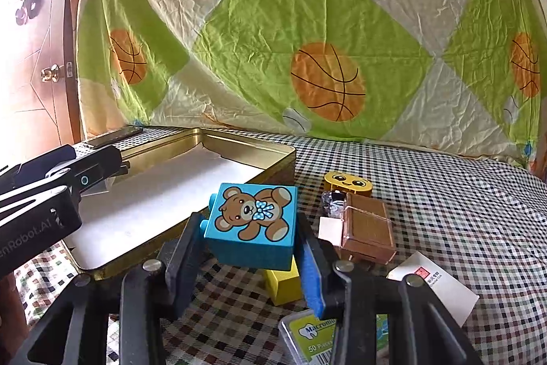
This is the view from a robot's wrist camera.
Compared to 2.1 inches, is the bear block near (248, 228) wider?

No

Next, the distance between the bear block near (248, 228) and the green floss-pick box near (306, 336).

3.0 inches

